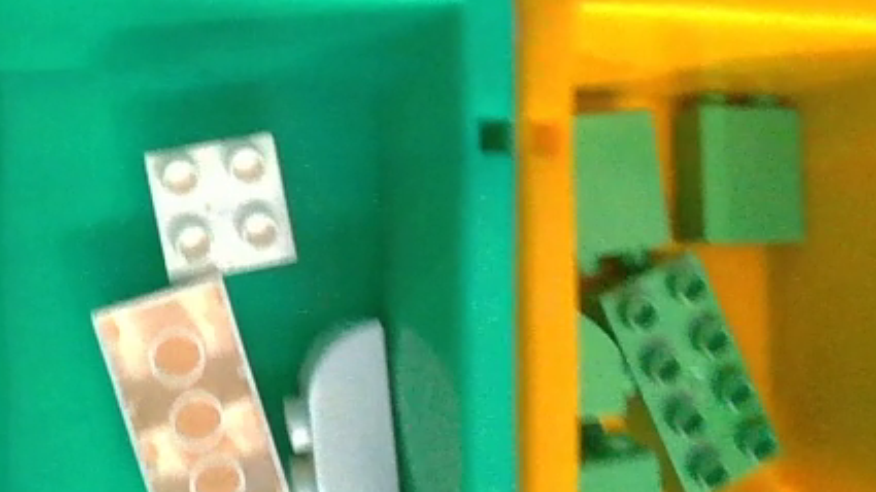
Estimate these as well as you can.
Prompt: To blur out the green lego at x=703, y=412 for privacy, which half of the image can stay sharp, left or right?
Response: Left.

Prompt: Would moving the gripper rightward in the image take it from the green lego at x=703, y=412 toward the cream studded plastic brick at x=219, y=192?
Response: No.

Prompt: Reading across the image the way English is read, which one comes earlier, the green brick at x=621, y=217 or the cream studded plastic brick at x=219, y=192?
Response: The cream studded plastic brick.

Prompt: Suppose the green brick at x=621, y=217 and a cup placed at the exact middle of the image trade positions. Which way does the green brick at x=621, y=217 travel, left or right?
Response: Left.

